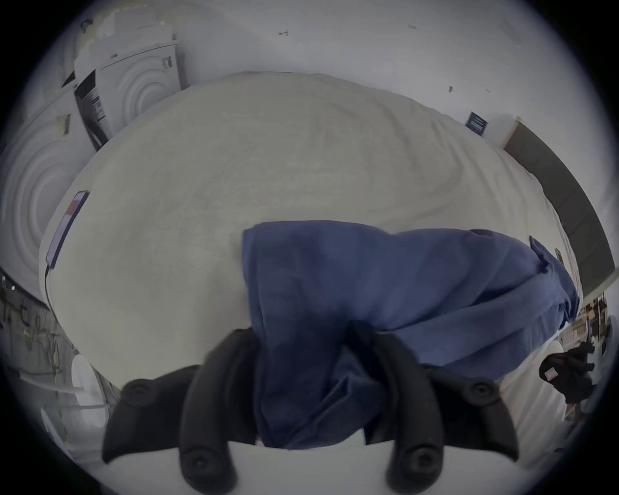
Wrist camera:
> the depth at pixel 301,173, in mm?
181mm
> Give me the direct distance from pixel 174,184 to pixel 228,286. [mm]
148mm
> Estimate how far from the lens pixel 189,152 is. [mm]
196mm
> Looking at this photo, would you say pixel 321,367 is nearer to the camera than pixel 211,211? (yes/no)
yes
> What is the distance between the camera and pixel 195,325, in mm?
103mm
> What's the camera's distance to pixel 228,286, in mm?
119mm
